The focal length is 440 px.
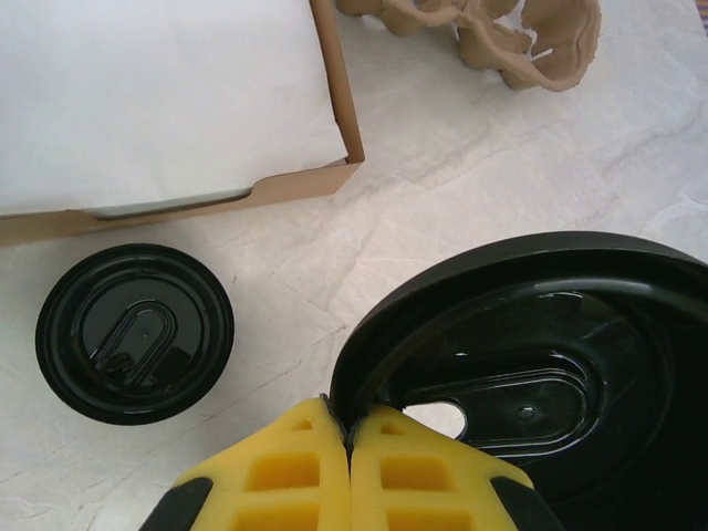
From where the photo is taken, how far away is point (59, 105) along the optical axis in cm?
21.3

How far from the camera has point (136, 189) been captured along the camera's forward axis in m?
0.220

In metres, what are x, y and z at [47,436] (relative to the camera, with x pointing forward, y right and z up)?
(0.225, -0.158, -0.089)

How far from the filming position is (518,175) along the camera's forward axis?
13.73 inches

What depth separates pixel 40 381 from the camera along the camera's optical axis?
228mm

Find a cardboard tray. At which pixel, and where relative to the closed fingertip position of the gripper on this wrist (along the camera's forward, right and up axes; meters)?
(337,105), offset (0.158, -0.006, 0.128)

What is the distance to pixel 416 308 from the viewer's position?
78 mm

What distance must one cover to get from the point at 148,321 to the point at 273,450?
0.187 m

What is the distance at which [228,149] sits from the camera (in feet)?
0.773

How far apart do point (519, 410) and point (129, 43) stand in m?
0.252

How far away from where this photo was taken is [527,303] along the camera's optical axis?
9.2 cm

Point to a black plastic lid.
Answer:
[531, 365]

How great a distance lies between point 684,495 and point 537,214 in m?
0.274

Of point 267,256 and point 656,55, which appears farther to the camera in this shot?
point 656,55

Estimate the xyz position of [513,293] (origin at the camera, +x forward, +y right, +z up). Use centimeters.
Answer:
(7.1, 2.7, -0.4)

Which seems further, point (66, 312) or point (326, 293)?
point (326, 293)

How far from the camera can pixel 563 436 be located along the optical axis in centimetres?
11.0

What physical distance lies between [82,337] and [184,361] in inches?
2.02

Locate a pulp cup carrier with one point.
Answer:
[498, 33]
